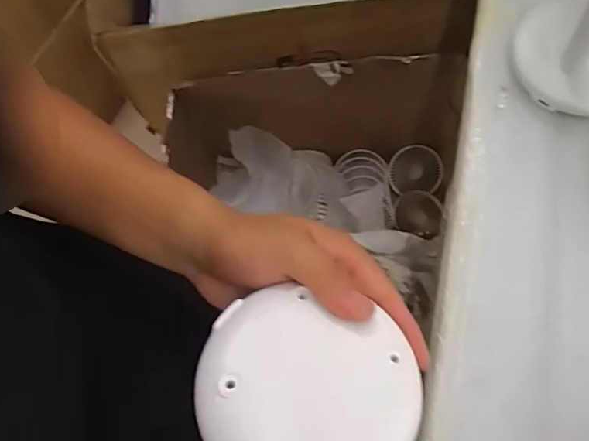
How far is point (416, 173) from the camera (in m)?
1.08
